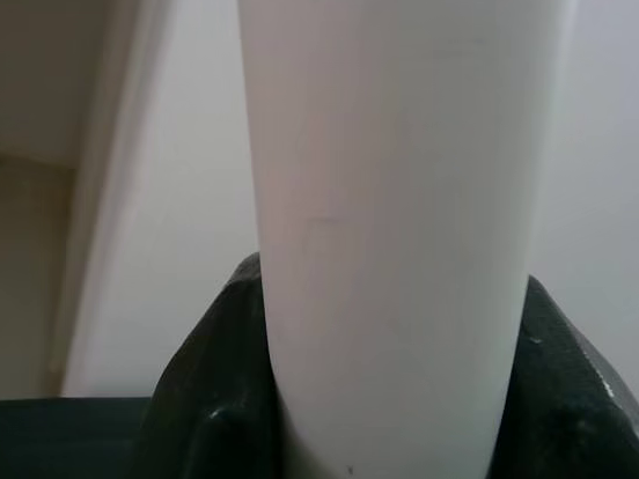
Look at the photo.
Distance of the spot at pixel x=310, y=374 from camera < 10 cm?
yep

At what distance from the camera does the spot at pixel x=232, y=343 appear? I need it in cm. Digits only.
6.2

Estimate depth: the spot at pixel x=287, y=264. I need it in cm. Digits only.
5.8

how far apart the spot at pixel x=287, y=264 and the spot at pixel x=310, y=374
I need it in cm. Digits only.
1.4

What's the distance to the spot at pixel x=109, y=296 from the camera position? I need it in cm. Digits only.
42.4

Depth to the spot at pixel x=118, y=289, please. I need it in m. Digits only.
0.425

